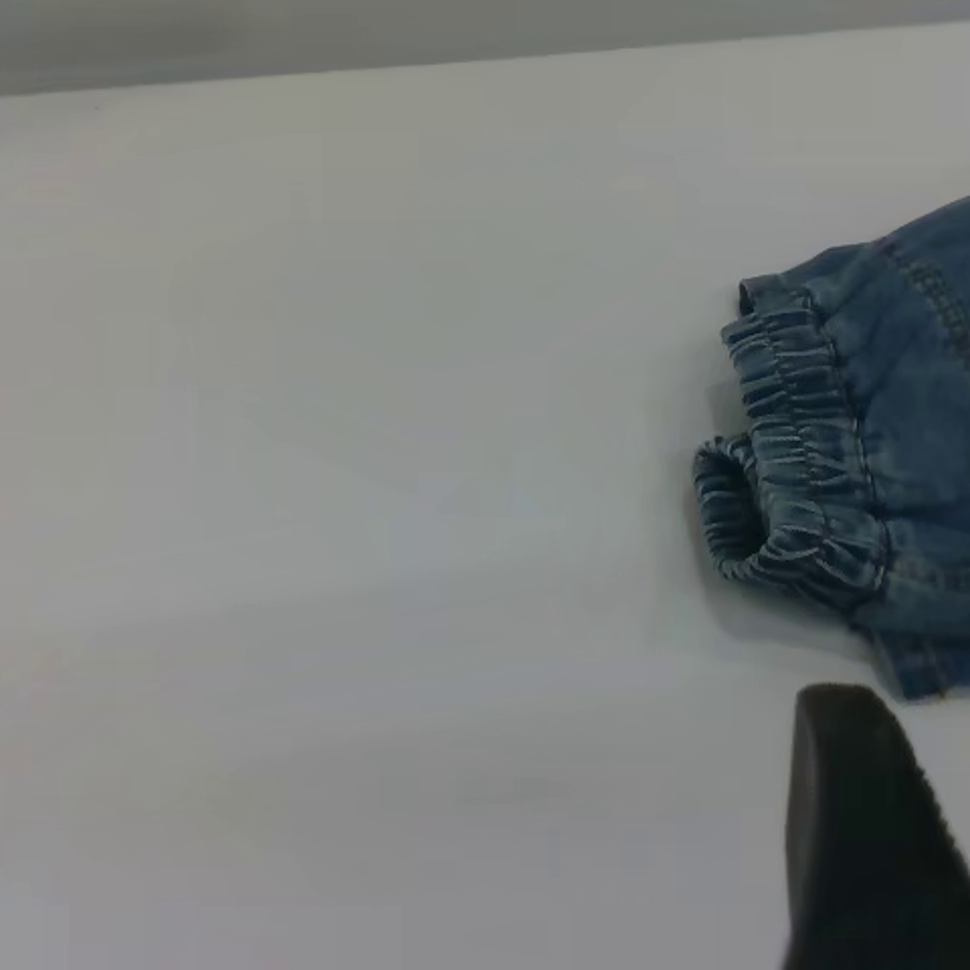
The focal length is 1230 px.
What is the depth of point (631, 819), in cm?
45.1
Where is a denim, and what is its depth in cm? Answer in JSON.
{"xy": [958, 473], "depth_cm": 47.9}
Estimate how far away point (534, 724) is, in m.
0.47
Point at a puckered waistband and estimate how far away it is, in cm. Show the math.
Location: (793, 526)
Edges: (693, 474), (857, 432)
Size in pixels = sqrt((857 - 693)**2 + (474 - 432)**2) = 169 px
Real size ~ 6.9 cm
Distance from the camera = focal length * real size / size in pixels = 1230 * 6.9 / 169 = 50.2 cm
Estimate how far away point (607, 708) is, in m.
0.48
